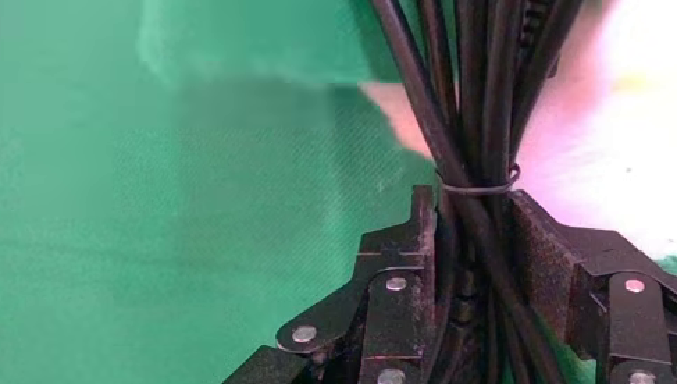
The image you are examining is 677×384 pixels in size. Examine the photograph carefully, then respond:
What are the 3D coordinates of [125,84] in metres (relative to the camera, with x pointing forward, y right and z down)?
(0.204, -0.066, -0.034)

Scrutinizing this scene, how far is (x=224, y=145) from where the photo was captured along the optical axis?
0.637 ft

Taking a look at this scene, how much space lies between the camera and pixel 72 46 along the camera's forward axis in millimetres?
209

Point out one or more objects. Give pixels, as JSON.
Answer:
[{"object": "tied power cord", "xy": [471, 41]}]

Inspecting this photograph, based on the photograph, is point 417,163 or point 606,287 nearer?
point 606,287

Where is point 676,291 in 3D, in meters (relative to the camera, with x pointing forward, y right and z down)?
(0.107, 0.065, 0.019)

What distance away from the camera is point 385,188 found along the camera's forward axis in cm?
17.6

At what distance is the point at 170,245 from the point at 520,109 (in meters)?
0.131

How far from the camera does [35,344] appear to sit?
26.7 cm

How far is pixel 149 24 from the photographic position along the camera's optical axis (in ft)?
0.631

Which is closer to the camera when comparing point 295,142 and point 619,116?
point 619,116

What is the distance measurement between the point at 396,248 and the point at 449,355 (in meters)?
0.045

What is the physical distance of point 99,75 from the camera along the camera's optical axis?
20.7 centimetres

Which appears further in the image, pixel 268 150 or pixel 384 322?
pixel 268 150

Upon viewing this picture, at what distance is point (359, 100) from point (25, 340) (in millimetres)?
186

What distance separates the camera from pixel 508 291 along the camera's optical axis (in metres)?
0.147

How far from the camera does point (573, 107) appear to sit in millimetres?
146

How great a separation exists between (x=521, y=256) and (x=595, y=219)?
0.024 meters
